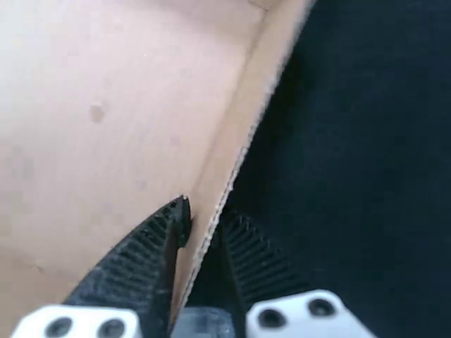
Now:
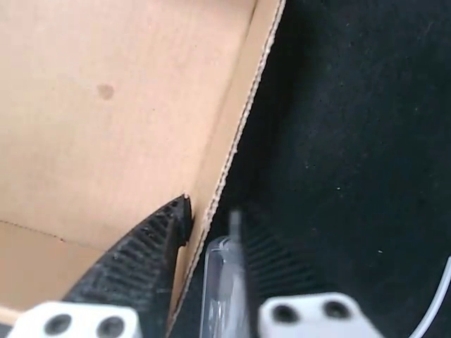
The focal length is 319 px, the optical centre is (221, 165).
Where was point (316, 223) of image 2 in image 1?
hidden
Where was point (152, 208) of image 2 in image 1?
hidden
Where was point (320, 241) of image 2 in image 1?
hidden
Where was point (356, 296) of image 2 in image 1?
out of view
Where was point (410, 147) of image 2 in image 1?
[374, 236]
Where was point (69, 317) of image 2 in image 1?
on the gripper
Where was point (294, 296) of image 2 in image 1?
on the gripper
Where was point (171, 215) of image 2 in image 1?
on the gripper
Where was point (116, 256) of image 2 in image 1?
on the gripper
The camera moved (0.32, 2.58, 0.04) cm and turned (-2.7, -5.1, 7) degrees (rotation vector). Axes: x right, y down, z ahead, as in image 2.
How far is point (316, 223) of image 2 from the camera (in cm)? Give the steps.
Same point in image 1: hidden, so can't triangulate
Depth by eye: about 15.4 cm
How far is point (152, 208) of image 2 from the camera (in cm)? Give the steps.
Same point in image 1: hidden, so can't triangulate
Depth by eye: about 15.0 cm
